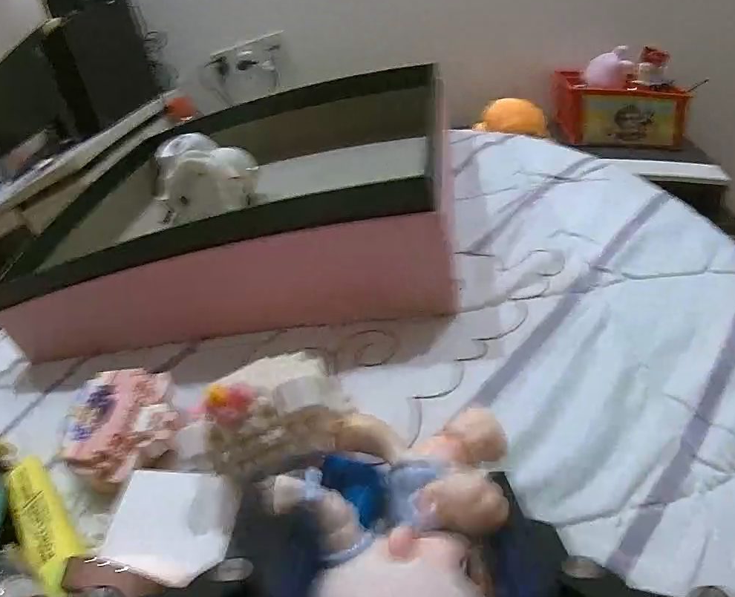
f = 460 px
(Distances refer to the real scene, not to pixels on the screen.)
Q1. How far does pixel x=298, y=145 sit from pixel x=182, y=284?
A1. 8.7 in.

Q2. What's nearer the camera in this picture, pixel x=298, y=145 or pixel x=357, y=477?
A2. Pixel x=357, y=477.

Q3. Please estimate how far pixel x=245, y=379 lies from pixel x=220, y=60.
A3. 55.5 in.

